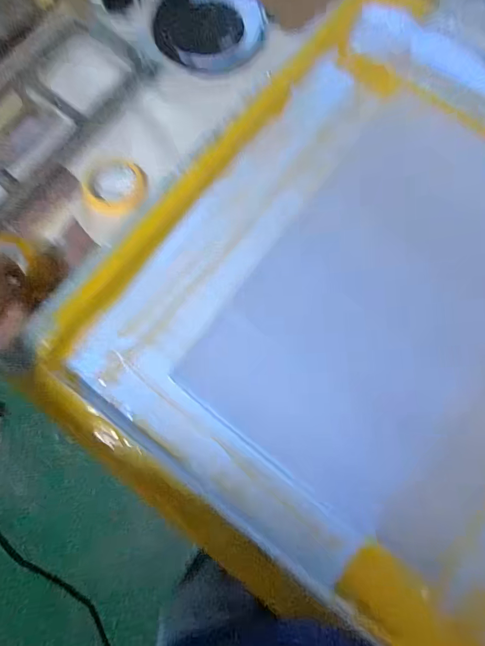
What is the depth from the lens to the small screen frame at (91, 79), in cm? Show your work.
Edges: (49, 103), (118, 37)
Real size across the view ~ 17.0 cm
Size in the image = sqrt((118 - 49)**2 + (103 - 37)**2) = 95 px
Focal length ~ 370 px
Depth = focal length * real size / size in the image = 370 * 17.0 / 95 = 66.2 cm
